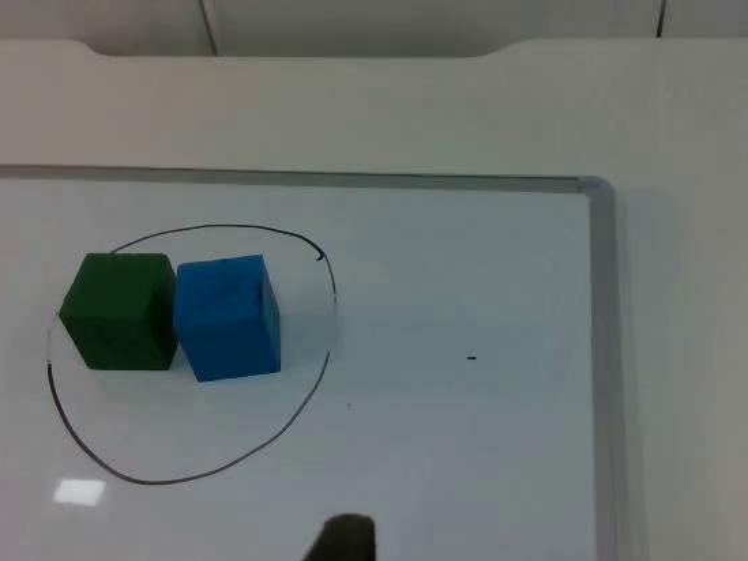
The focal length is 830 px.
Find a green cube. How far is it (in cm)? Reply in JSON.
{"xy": [116, 312], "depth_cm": 45.8}
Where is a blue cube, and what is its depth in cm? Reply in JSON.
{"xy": [225, 312], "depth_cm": 44.4}
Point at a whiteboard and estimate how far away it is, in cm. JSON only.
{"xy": [458, 422], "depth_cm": 45.3}
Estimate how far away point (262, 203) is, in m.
0.590
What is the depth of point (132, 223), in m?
0.586
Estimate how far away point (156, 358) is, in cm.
48.2
